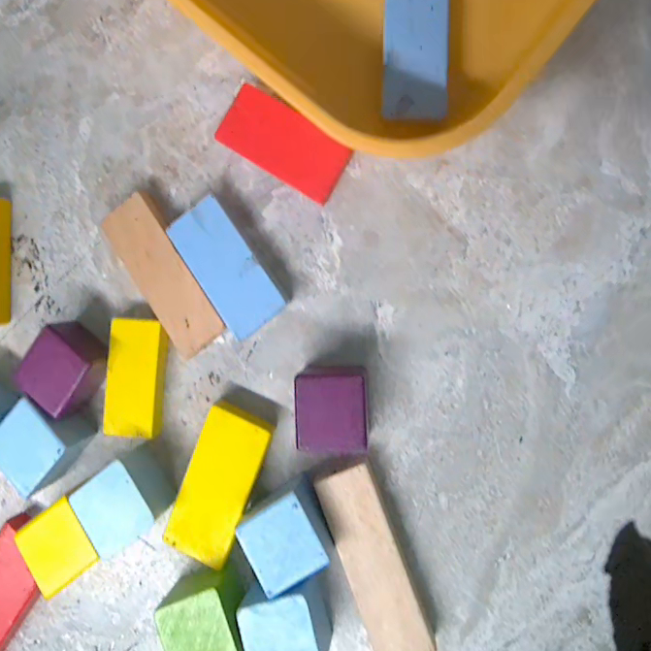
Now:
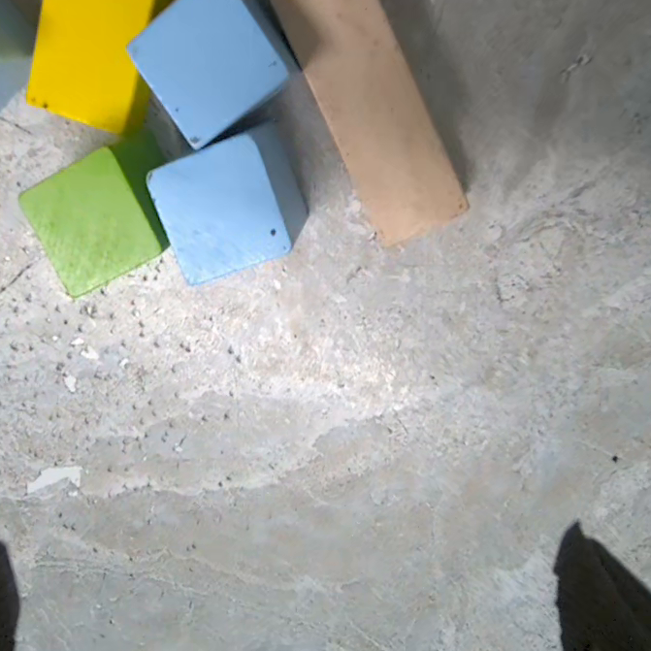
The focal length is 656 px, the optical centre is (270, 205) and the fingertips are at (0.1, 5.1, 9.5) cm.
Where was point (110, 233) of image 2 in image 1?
[208, 646]
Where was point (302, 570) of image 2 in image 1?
out of view
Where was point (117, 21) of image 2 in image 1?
[227, 501]
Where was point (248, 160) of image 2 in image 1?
[300, 611]
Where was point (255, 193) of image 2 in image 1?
[303, 633]
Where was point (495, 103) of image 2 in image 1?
[454, 575]
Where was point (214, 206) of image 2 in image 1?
[277, 637]
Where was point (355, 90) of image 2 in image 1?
[367, 563]
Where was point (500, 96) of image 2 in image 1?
[457, 572]
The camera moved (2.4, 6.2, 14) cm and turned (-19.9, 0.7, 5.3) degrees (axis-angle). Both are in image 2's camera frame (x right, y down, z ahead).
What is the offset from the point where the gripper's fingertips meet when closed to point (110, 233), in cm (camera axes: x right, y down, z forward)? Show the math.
Match in image 1: (208, 646)
Lens distortion: small, but non-square pixels can throw off triangulation
Estimated depth ≈ 16.9 cm
Right of the camera = (x − centre x) × depth / focal length = (110 − 270) × 16.9 / 656 = -4.1 cm
Down from the camera = (y − centre y) × depth / focal length = (233 − 205) × 16.9 / 656 = 0.7 cm
From the fingertips = (right, down, depth) − fingertips = (-4.1, 0.7, 16.9) − (0.1, 5.1, 9.5) = (-4.2, -4.4, 7.4) cm
If I closed now, would that point be between the fingertips? no
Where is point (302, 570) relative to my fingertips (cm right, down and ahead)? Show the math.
Match in image 1: out of view, so can't triangulate
Estimated depth ≈ 21.8 cm
Right of the camera ≈ 1.0 cm
Down from the camera ≈ 11.3 cm
From the fingertips = (right, down, depth) − fingertips = (1.0, 11.3, 21.8) − (0.1, 5.1, 9.5) = (0.9, 6.2, 12.3) cm
If I closed now, would that point be between the fingertips? no
